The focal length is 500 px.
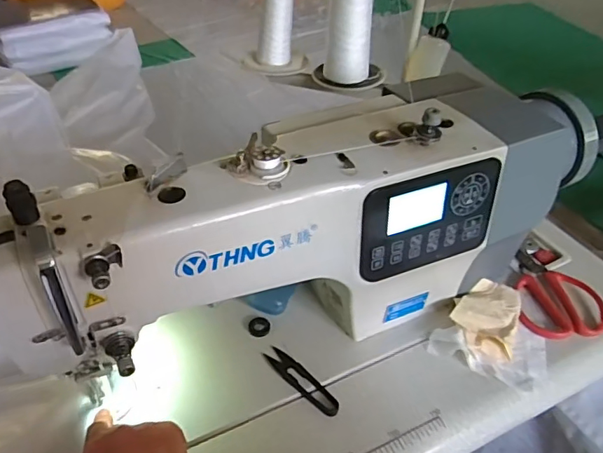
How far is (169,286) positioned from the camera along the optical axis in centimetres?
39.9

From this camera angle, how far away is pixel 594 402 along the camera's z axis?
0.750m

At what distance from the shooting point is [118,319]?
395 millimetres

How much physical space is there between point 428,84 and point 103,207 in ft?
1.388

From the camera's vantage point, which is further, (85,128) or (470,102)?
(85,128)

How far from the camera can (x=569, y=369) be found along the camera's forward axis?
0.569 metres

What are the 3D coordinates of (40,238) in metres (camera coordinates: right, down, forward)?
(-0.168, 0.008, 0.316)

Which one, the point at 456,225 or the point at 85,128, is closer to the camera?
the point at 456,225

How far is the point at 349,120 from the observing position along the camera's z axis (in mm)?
497

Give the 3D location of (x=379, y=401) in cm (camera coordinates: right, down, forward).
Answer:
(8.1, 18.0, 51.9)

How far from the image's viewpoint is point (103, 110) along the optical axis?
168.3 cm

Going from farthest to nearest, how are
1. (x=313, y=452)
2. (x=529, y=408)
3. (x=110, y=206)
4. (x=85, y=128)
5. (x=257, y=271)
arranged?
(x=85, y=128) → (x=529, y=408) → (x=313, y=452) → (x=257, y=271) → (x=110, y=206)

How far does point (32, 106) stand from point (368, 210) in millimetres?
1333

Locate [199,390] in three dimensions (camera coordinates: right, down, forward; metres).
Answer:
(-0.109, 0.175, 0.530)

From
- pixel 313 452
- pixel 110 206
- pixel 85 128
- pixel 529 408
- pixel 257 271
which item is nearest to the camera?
pixel 110 206

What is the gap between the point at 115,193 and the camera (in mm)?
391

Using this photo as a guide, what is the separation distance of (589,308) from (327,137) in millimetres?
397

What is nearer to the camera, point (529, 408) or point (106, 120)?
point (529, 408)

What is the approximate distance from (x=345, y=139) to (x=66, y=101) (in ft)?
5.641

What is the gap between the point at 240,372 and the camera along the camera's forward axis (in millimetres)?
543

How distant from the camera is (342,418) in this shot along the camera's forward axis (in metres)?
0.504

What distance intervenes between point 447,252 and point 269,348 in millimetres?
219

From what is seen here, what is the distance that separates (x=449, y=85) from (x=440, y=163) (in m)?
0.192
